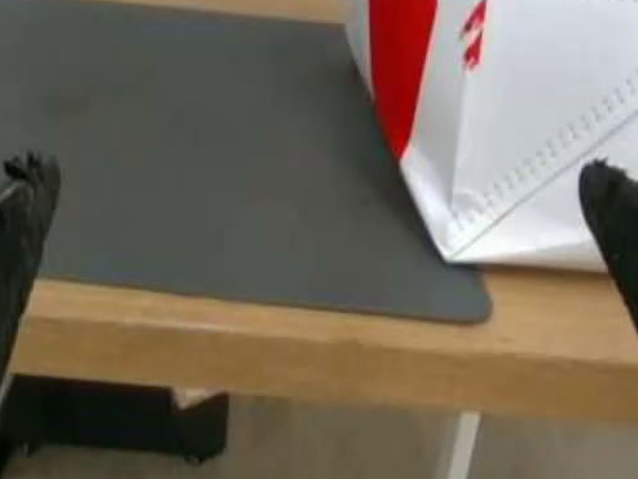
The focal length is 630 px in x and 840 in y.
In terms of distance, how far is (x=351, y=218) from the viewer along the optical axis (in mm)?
328

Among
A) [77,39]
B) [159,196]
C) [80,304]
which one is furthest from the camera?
[77,39]

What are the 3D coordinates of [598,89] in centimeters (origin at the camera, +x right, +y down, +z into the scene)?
(11.5, -4.6, 26.6)

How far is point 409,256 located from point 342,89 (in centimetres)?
19.3

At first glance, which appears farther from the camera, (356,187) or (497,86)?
(356,187)

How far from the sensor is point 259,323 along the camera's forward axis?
0.26m

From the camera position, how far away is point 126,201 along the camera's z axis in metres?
0.32

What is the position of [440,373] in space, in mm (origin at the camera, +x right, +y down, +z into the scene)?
(48, 40, 262)

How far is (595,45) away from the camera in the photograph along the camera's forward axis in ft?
0.86

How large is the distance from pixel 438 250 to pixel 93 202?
172mm

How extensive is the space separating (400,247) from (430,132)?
0.05 m

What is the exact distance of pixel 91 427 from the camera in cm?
124.1

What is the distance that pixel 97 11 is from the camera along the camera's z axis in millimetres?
574

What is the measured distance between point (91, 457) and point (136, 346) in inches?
43.39

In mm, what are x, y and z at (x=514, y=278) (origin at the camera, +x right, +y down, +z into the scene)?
(90, 13, 301)

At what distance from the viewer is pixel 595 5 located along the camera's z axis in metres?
0.26

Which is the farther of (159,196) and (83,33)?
(83,33)

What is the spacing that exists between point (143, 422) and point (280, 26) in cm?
85.0

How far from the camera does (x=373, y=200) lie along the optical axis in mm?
345

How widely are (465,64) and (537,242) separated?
0.07 meters

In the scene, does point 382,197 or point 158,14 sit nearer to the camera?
point 382,197

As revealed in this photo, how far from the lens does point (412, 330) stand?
267 mm

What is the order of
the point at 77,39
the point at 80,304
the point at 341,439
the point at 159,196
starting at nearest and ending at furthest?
the point at 80,304, the point at 159,196, the point at 77,39, the point at 341,439
